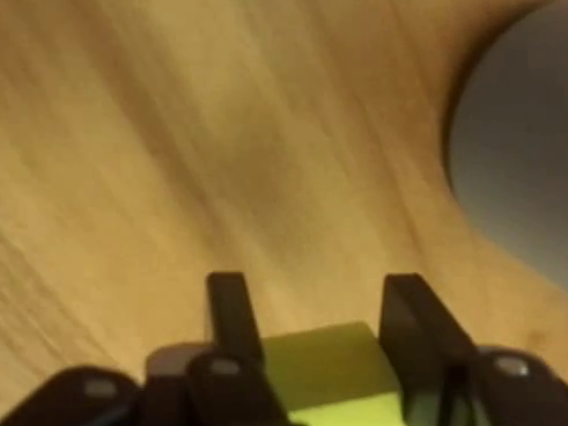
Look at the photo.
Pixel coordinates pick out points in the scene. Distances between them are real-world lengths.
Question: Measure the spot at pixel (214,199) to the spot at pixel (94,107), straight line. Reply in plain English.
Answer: Best guess: 4 centimeters.

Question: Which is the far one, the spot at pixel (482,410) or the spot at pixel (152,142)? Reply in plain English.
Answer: The spot at pixel (152,142), I'd say.

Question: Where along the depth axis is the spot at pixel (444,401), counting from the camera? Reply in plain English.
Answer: That's 14 centimeters.

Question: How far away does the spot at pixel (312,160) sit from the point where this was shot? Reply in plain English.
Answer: That's 23 centimeters.

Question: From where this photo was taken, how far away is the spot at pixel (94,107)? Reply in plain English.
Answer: That's 20 centimeters.

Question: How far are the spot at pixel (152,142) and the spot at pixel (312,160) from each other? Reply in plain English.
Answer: approx 5 centimeters

